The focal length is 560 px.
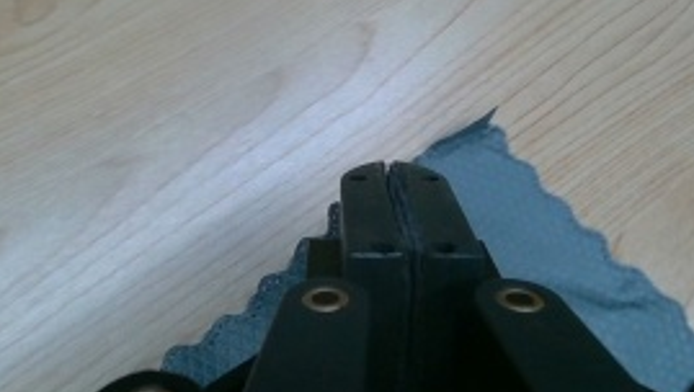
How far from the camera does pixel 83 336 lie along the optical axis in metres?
0.129

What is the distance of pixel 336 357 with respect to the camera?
0.211ft

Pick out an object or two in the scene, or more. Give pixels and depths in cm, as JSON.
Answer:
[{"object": "cloth", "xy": [573, 248], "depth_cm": 15.2}]

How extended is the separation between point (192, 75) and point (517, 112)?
0.097 metres

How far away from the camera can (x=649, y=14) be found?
0.194m

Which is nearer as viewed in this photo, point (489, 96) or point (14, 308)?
point (14, 308)

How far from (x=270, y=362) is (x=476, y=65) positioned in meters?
0.135

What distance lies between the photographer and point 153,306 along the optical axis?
0.134 metres

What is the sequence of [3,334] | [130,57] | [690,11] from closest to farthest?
[3,334] → [130,57] → [690,11]

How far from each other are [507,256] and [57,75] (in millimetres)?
130

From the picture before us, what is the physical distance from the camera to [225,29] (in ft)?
0.540

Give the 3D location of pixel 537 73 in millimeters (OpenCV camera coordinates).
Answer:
(60, -39, 177)

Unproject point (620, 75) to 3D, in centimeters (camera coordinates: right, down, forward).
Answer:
(8.9, -3.9, 18.3)

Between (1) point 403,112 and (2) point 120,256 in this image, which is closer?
(2) point 120,256

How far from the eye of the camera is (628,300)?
5.75 inches

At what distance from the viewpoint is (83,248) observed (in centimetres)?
13.6

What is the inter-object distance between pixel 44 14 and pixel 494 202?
13.8 centimetres

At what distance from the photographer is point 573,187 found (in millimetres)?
165
